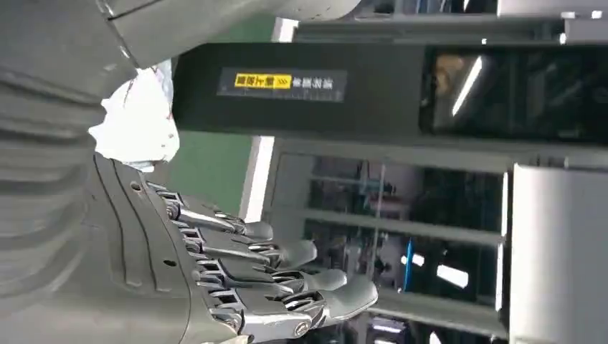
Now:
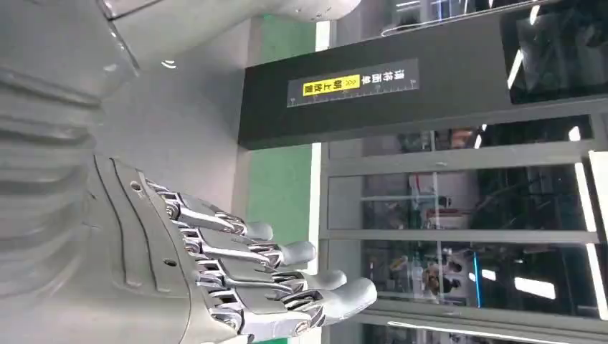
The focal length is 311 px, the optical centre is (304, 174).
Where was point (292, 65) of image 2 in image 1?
[230, 52]
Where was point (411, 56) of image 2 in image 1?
[342, 68]
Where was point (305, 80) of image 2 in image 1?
[239, 70]
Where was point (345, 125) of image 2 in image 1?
[270, 125]
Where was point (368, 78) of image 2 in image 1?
[299, 81]
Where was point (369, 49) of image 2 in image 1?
[306, 51]
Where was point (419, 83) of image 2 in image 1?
[344, 96]
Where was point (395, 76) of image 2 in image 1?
[324, 84]
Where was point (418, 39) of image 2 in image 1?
[353, 52]
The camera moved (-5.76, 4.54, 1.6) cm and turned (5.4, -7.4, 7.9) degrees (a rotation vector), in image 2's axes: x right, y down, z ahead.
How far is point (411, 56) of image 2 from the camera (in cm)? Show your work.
Same point in image 1: (342, 68)
Lens distortion: small
With the camera's turn undone = (342, 68) rotated by (-5.4, 7.4, -7.9) degrees = (369, 91)
Shift in x = 369 - 411 = -42 px
Pixels from centre = 369 - 304 = 65 px
Depth = (focal length * move right - pixels from centre * move ahead) / shift = (311 * (-5.76) - 65 * 1.6) / (-42) = (-1791.36 - 104) / (-42) = -1895.36 / (-42) = 45.1 cm
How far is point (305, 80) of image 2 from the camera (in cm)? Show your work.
Same point in image 1: (239, 70)
Lens distortion: small
With the camera's turn undone = (239, 70) rotated by (-5.4, 7.4, -7.9) degrees = (270, 110)
Shift in x = 270 - 305 = -35 px
Pixels from centre = 270 - 304 = -34 px
Depth = (focal length * move right - pixels from centre * move ahead) / shift = (311 * (-5.76) - (-34) * 1.6) / (-35) = (-1791.36 - (-54.4)) / (-35) = -1736.96 / (-35) = 49.6 cm
